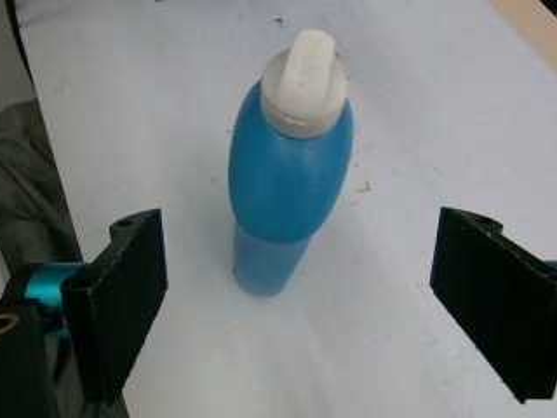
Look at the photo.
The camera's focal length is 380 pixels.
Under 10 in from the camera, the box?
The camera can't see the box from here.
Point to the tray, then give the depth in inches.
The camera can't see the tray from here.
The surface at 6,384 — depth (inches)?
Roughly 1.8 in.
